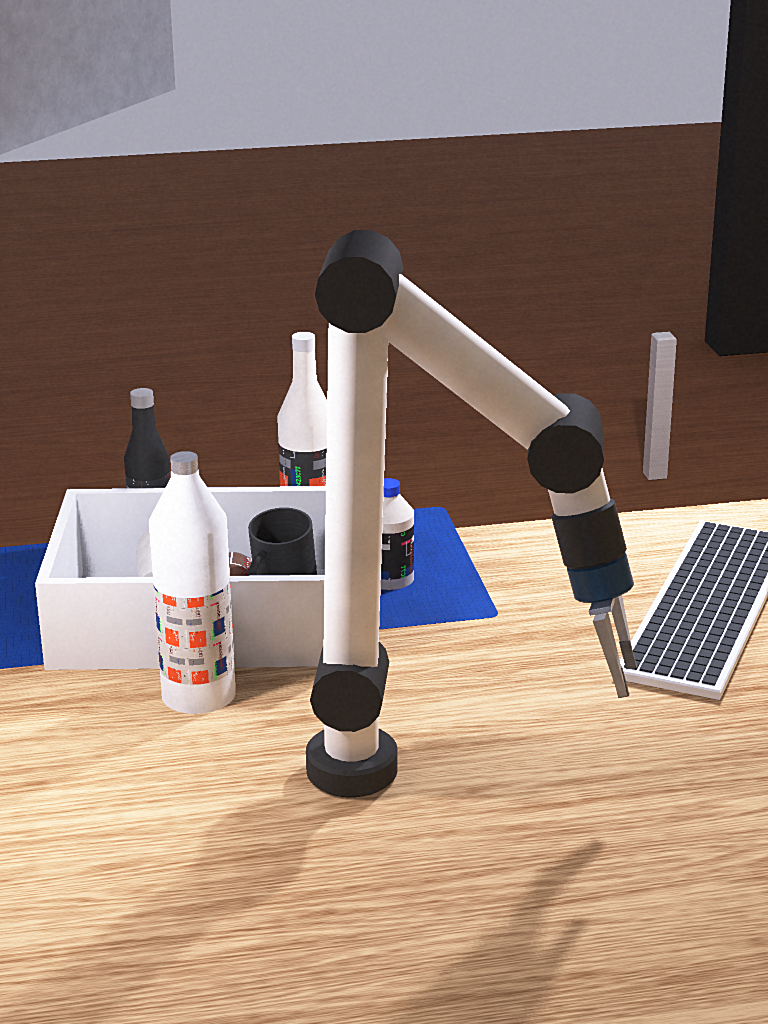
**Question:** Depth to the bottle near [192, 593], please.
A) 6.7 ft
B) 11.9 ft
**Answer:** A

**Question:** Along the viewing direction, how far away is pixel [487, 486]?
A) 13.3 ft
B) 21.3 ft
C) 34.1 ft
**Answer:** A

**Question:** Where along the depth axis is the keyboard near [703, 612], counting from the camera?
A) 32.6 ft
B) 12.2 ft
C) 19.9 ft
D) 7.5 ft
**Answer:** D

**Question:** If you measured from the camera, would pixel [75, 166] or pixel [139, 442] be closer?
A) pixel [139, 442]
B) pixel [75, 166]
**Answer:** A

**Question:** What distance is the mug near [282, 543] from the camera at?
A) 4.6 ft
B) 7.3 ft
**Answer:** B

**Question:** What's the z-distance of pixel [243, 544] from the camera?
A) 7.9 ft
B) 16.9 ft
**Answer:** A

